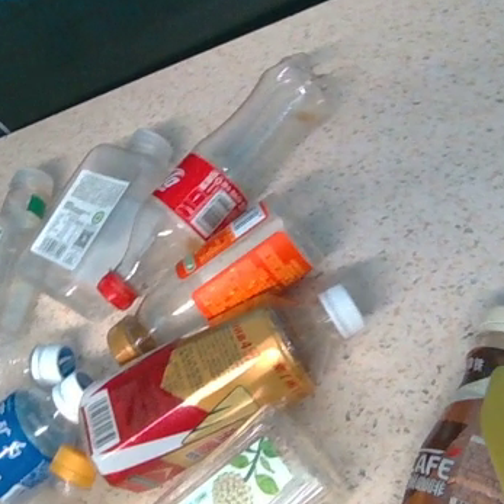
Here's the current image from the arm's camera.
toward the label, the camera-relative depth direction for the brown bottle: farther
To place the brown bottle at the label, the robot would have to move it horizontally to the left in the image.
In image terms, the vertical direction the brown bottle must move to reach the label is up.
